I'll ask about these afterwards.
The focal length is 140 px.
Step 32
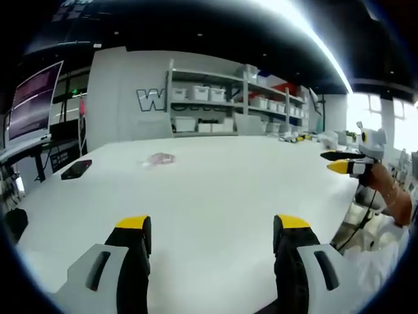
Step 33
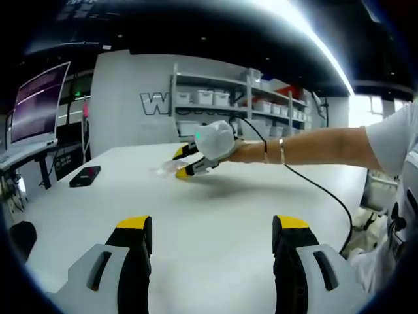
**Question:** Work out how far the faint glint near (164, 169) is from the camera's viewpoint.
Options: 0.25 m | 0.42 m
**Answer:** 0.42 m

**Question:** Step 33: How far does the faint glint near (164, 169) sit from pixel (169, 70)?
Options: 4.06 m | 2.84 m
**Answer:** 2.84 m

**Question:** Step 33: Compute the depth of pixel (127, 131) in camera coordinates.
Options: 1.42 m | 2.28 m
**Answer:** 2.28 m

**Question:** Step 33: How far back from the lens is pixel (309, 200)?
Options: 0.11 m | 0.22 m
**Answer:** 0.22 m

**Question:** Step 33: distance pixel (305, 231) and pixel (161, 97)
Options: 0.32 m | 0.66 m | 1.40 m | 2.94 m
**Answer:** 2.94 m

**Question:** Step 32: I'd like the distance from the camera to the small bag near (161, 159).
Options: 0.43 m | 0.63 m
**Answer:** 0.43 m

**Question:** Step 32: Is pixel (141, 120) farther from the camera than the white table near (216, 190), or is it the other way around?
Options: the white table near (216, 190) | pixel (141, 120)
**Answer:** pixel (141, 120)

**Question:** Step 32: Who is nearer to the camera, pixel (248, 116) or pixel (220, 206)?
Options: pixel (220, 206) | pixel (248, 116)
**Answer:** pixel (220, 206)

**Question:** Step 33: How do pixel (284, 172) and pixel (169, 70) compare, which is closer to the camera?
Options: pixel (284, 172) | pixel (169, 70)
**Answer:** pixel (284, 172)

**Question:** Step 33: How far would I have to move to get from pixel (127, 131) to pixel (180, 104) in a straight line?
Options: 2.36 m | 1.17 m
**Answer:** 1.17 m

